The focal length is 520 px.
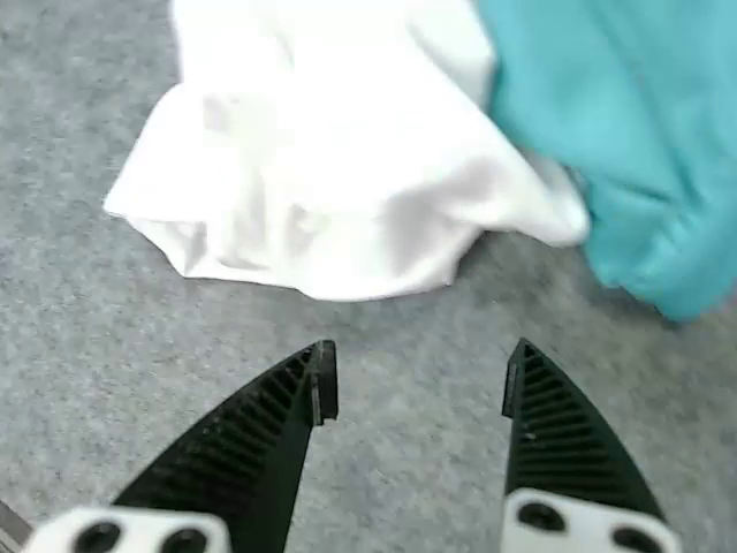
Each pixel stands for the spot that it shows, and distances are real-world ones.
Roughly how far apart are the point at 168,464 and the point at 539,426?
0.066m

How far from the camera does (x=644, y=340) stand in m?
0.195

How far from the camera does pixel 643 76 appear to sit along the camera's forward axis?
0.161m

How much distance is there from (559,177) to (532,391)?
95mm

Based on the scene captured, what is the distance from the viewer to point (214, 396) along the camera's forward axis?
0.725 ft

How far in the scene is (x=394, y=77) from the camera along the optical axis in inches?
6.33

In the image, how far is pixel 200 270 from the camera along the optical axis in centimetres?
21.9

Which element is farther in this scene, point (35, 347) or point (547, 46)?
point (35, 347)

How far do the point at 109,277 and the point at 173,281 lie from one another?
29 millimetres

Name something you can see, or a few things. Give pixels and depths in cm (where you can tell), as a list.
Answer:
- teal shirt (610, 128): 15.5 cm
- rumpled white shirt (324, 161)

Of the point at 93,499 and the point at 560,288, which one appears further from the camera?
the point at 93,499

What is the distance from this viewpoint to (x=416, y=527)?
214mm

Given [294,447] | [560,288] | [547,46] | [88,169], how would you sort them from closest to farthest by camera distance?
[294,447] < [547,46] < [560,288] < [88,169]

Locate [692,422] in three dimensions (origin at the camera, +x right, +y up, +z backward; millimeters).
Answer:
(125, -56, -195)

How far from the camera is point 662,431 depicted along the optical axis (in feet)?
0.645

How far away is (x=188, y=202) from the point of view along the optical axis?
0.676 feet

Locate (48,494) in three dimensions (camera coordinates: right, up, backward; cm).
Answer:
(-14.1, -10.3, -24.1)

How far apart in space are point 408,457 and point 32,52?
0.235m
